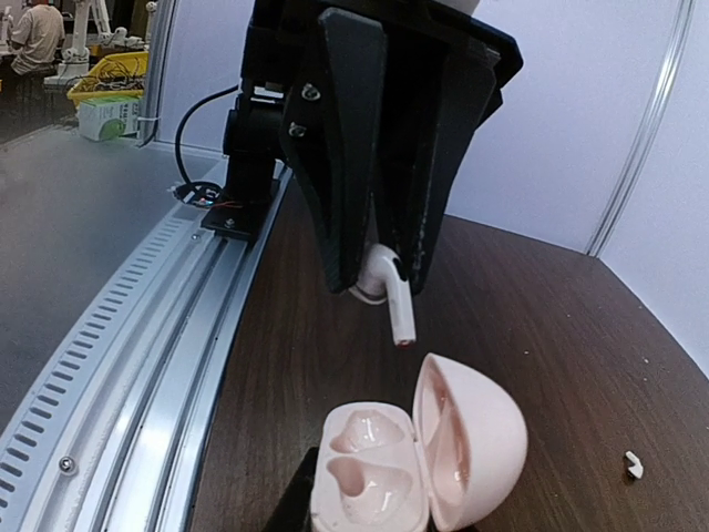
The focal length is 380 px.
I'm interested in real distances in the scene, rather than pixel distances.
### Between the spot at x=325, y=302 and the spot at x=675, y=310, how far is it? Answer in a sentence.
The actual distance between the spot at x=675, y=310 and the spot at x=325, y=302 is close to 0.671 metres.

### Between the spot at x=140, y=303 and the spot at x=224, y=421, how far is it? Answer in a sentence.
The actual distance between the spot at x=224, y=421 and the spot at x=140, y=303 is close to 0.133 metres.

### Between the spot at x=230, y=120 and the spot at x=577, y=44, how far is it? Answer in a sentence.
The actual distance between the spot at x=577, y=44 and the spot at x=230, y=120 is close to 0.663 metres.

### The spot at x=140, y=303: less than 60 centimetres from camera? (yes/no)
Yes

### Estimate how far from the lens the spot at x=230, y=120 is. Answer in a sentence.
The spot at x=230, y=120 is at a depth of 0.395 metres.

